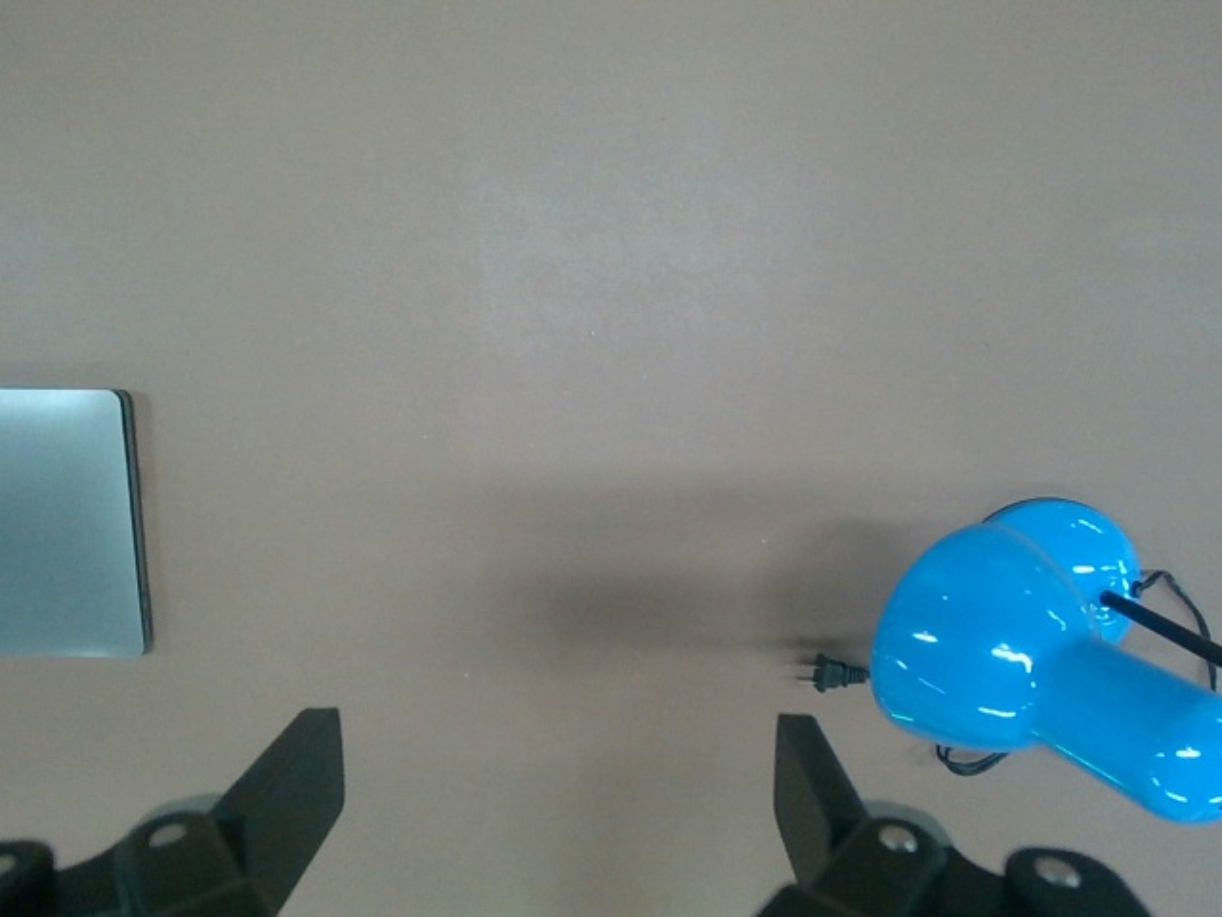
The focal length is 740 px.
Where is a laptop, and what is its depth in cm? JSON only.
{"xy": [73, 583], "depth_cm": 57.6}
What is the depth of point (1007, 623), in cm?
33.2
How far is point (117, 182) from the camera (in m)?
0.537
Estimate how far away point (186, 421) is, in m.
0.562
